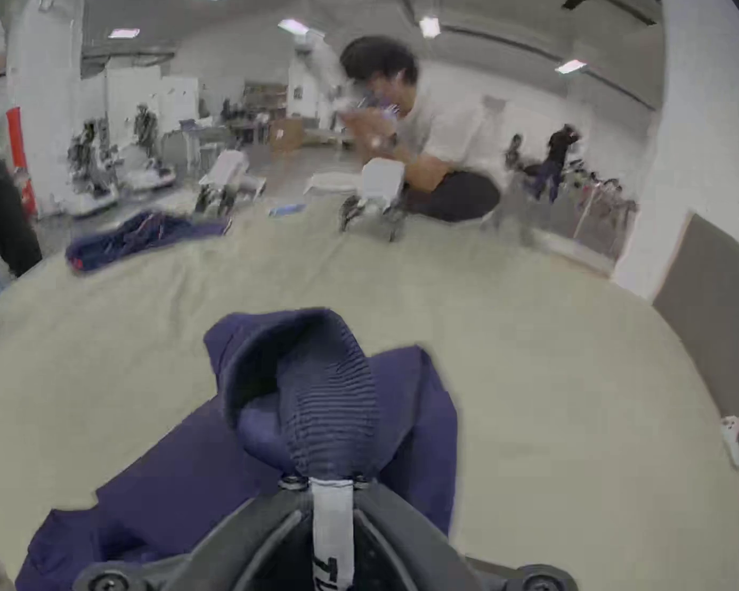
### Depth reading at the spot at pixel (x=466, y=150)?
93 cm

### Guess how far the spot at pixel (x=157, y=318) is from the lens.
43 cm

### What's the depth of the spot at pixel (x=381, y=317) in this frame?
50 cm

